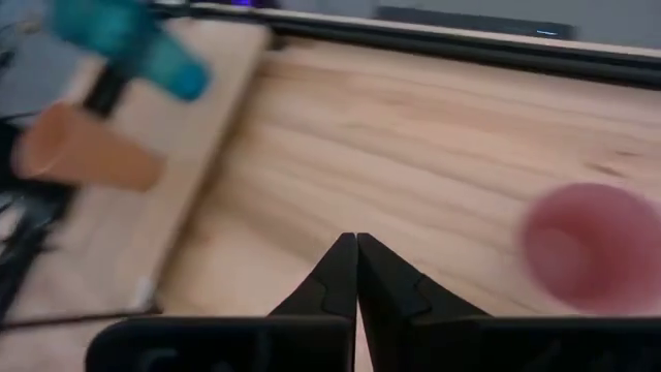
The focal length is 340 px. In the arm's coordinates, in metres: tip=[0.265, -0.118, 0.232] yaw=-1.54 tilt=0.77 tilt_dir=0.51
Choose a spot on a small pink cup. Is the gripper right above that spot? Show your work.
Small pink cup: at (591, 238)
Spot straight below the gripper: (443, 280)
Gap right in the picture ≈ 0.122 m
Gap up in the picture ≈ 0.031 m
Picture right, in the arm's axes = (cos(yaw), sin(yaw)) = (cos(-1.54), sin(-1.54)) = (0.031, -1.000)
Picture up, in the arm's axes = (-sin(yaw), cos(yaw)) = (1.000, 0.031)
Move = gap right × picture right + gap up × picture up = 0.122 × (0.031, -1.000) + 0.031 × (1.000, 0.031) = (0.035, -0.121) m
Goal = tip + move = (0.265, -0.118) + (0.035, -0.121) = (0.300, -0.239) m
Distance to move = √(0.035² + (-0.121)²) = 0.126 m
Lined up (within 0.02 m)? 0.126 ≥ 0.02, so no
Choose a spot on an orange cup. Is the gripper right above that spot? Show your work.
Orange cup: at (69, 151)
Spot straight below the gripper: (443, 280)
Gap right in the picture ≈ -0.335 m
Gap up in the picture ≈ 0.123 m
Picture right, in the arm's axes = (cos(yaw), sin(yaw)) = (cos(-1.54), sin(-1.54)) = (0.031, -1.000)
Picture up, in the arm's axes = (-sin(yaw), cos(yaw)) = (1.000, 0.031)
Move = gap right × picture right + gap up × picture up = -0.335 × (0.031, -1.000) + 0.123 × (1.000, 0.031) = (0.113, 0.339) m
Goal = tip + move = (0.265, -0.118) + (0.113, 0.339) = (0.378, 0.221) m
Distance to move = √(0.113² + 0.339²) = 0.357 m
Lined up (within 0.02 m)? 0.357 ≥ 0.02, so no
